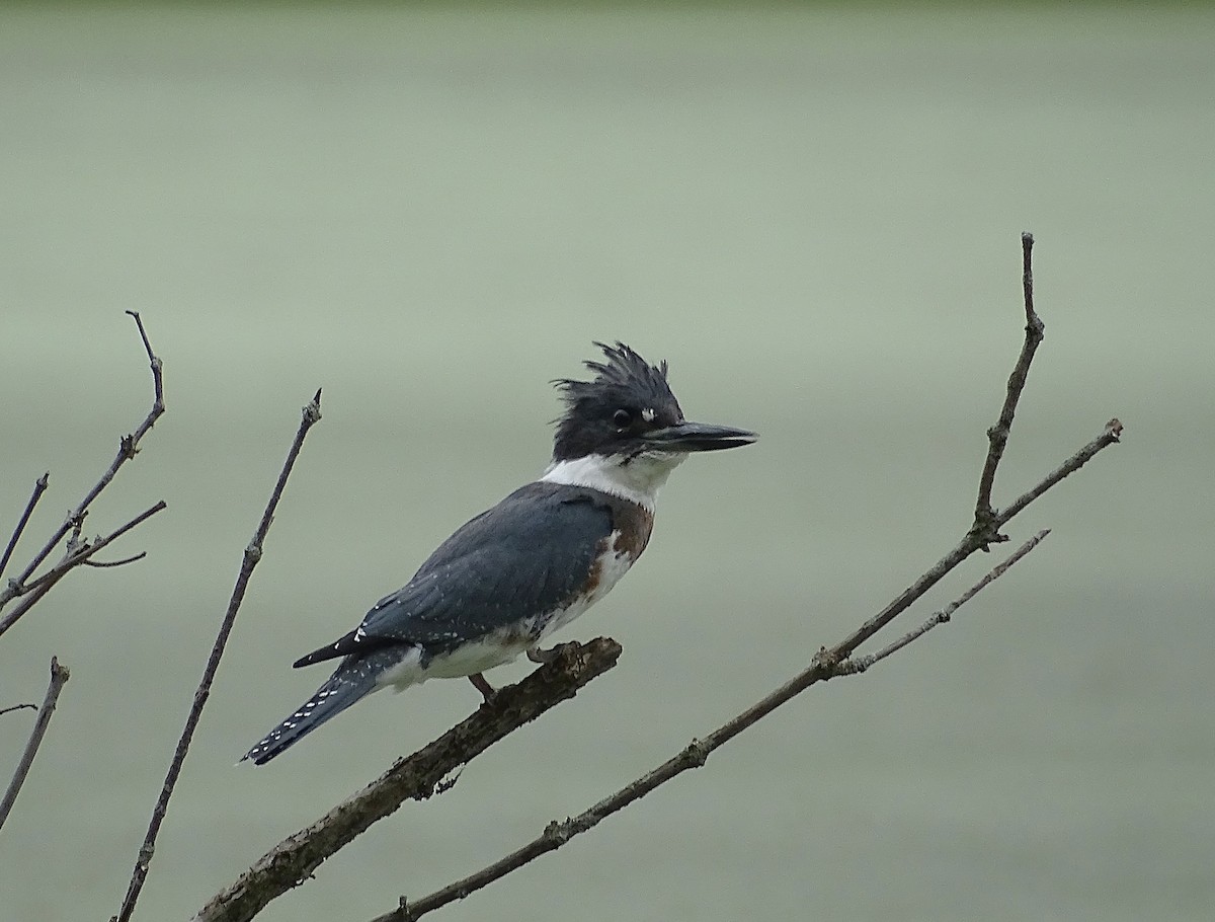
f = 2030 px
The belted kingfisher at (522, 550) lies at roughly 38 in from the camera.
